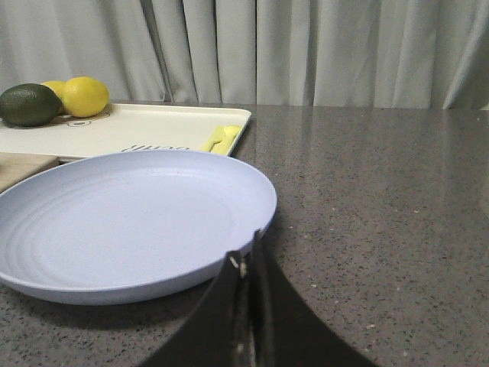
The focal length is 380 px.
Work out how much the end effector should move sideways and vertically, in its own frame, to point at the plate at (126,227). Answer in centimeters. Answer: 10.1 centimetres left; 8.1 centimetres down
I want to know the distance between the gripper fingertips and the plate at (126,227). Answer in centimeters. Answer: approximately 22.2 centimetres
